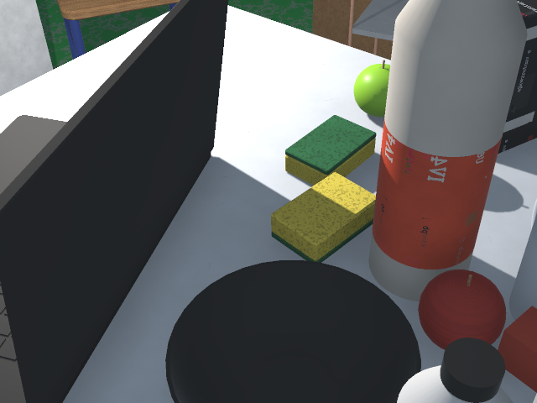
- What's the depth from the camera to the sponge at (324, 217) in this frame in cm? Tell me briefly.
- About 62.0cm.
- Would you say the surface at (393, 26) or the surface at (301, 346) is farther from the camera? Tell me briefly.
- It's the surface at (393, 26).
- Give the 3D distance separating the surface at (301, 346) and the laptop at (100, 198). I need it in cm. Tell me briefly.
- Best guess: 20.1cm.
